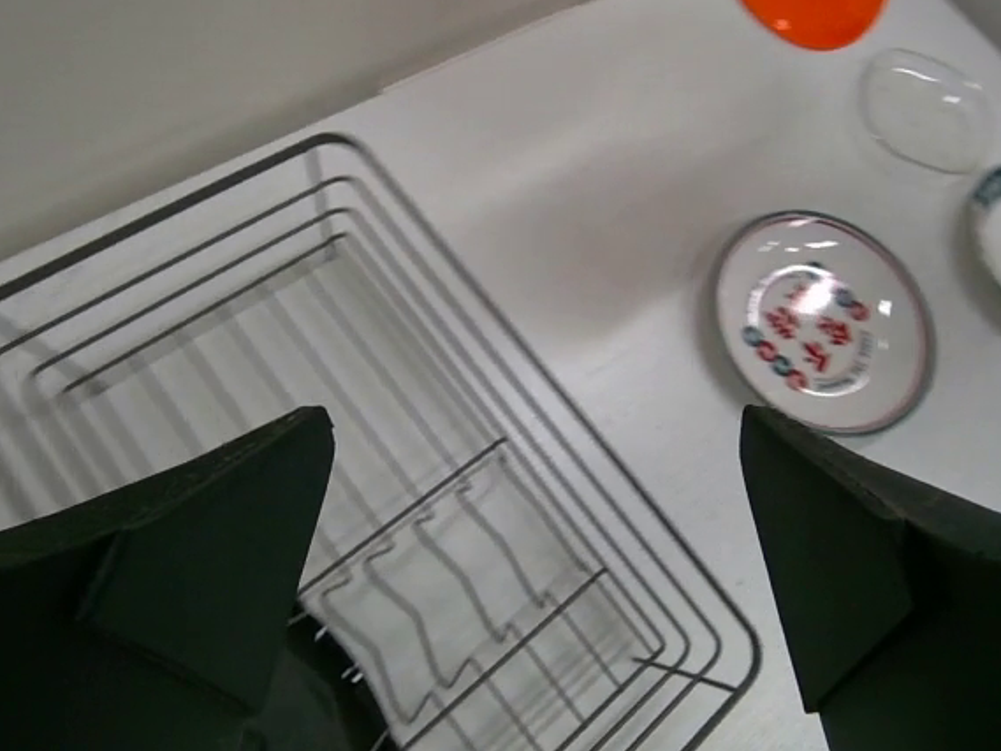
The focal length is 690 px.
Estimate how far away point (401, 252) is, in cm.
52.6
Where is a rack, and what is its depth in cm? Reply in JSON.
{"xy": [519, 604], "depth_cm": 45.3}
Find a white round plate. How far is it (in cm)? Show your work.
Position in the image: (824, 319)
Edge pixels: (737, 237), (910, 410)
Size in pixels = √((910 - 737)² + (410 - 237)²) = 245 px
Actual size ≈ 19.8 cm
Distance = focal length · actual size / size in pixels = 690 · 19.8 / 245 = 55.8 cm
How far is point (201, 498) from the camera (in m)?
0.09
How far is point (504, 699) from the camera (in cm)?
43.0
